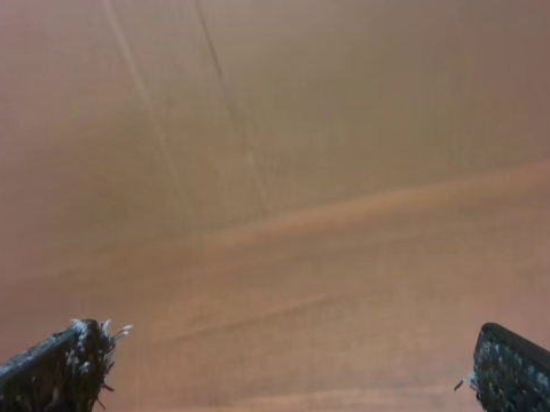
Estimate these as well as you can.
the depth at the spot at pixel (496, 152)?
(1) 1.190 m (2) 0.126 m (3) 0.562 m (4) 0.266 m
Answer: (3)
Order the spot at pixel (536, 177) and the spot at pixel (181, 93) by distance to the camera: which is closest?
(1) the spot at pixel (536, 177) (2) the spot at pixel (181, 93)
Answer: (1)
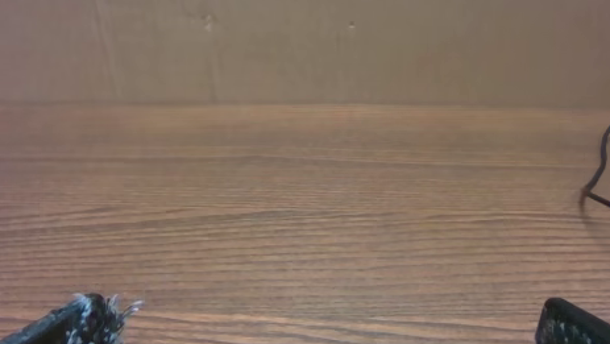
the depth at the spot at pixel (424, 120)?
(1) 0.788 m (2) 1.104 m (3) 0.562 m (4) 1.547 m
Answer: (3)
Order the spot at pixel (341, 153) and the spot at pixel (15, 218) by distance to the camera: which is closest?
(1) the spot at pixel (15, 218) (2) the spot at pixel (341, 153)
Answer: (1)
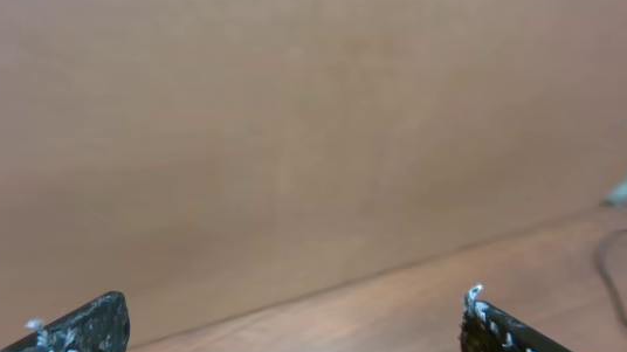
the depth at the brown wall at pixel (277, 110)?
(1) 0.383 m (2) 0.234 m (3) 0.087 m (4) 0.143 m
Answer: (1)
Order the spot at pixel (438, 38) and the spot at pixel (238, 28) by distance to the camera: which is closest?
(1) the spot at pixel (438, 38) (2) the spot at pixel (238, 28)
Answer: (2)
